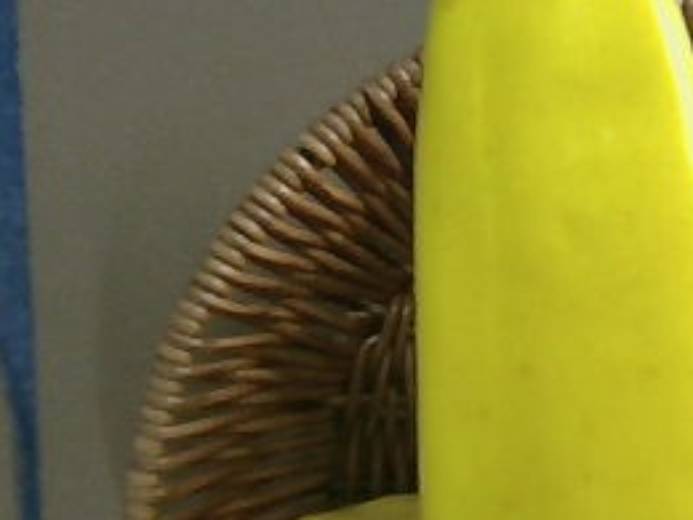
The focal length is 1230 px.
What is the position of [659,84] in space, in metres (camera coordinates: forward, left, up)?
(0.135, -0.035, 0.020)

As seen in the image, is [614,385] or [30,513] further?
[30,513]

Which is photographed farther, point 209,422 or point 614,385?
point 209,422

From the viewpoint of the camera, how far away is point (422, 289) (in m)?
0.146

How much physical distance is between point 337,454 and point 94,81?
0.339 ft

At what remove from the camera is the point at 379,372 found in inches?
11.55

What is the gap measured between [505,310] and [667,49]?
0.036m

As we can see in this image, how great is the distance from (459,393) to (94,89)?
0.177m

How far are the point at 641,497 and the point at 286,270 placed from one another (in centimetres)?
14.7

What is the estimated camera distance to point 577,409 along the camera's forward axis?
5.11 inches

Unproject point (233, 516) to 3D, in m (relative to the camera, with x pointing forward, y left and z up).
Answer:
(0.278, 0.024, -0.055)

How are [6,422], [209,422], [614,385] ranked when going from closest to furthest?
[614,385] < [209,422] < [6,422]

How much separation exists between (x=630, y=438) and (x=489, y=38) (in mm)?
47

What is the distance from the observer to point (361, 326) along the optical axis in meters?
0.291

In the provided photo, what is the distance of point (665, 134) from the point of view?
0.133 m

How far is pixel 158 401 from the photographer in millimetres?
257

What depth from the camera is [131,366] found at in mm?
300

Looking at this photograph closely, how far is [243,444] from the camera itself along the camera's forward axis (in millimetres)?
279

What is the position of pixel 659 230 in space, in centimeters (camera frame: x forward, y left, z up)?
(13.1, -3.4, 0.3)

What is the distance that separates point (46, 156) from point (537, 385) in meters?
0.187

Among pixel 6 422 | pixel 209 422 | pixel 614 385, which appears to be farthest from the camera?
pixel 6 422

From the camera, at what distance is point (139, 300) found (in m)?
0.298
